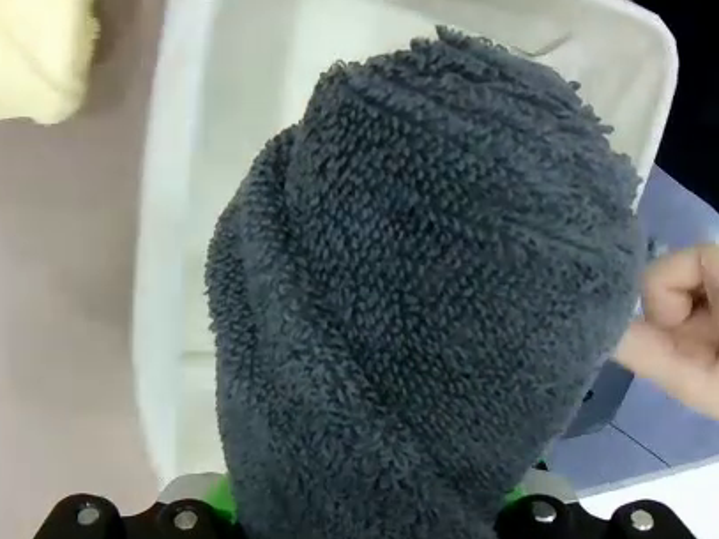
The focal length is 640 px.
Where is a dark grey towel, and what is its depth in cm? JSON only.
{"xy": [424, 264], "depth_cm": 8.7}
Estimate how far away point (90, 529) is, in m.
0.095
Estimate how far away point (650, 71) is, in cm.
28.6
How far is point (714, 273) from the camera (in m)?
0.250
